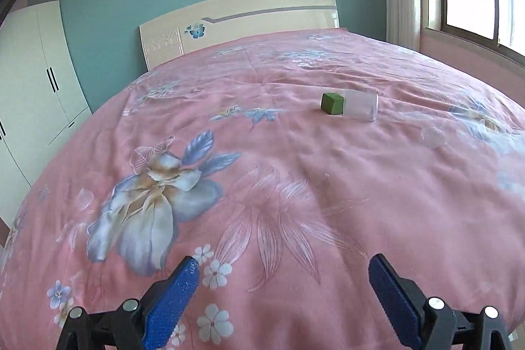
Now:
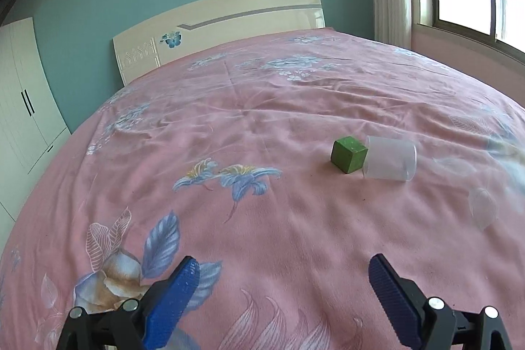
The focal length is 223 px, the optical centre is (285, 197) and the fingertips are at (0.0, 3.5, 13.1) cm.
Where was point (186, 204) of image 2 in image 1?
[219, 126]
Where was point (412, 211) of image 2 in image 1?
[374, 134]
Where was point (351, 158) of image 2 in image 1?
[333, 103]
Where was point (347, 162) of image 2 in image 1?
[331, 106]
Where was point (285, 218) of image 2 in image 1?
[285, 132]
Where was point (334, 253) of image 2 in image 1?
[315, 148]
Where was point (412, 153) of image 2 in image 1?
[375, 99]
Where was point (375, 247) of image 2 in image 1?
[344, 146]
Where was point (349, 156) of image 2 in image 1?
[331, 102]
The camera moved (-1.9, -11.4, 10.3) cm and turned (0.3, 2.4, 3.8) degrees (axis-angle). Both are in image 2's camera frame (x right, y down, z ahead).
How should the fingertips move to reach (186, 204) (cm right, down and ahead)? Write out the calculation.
Same point in image 1: (219, 126)
Lens distortion: too large to triangulate
Depth ≈ 23.4 cm
Right of the camera ≈ -11.2 cm
Down from the camera ≈ 0.8 cm
Offset = (right, down, depth) − fingertips = (-11.2, 0.8, 23.4) − (0.0, 3.5, 13.1) = (-11.2, -2.7, 10.3) cm
Between the fingers? no
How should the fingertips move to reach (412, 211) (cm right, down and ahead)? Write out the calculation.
Same point in image 1: (374, 134)
Lens distortion: too large to triangulate
Depth ≈ 20.0 cm
Right of the camera ≈ 12.9 cm
Down from the camera ≈ 1.4 cm
Offset = (right, down, depth) − fingertips = (12.9, 1.4, 20.0) − (0.0, 3.5, 13.1) = (12.9, -2.1, 6.9) cm
Between the fingers? no
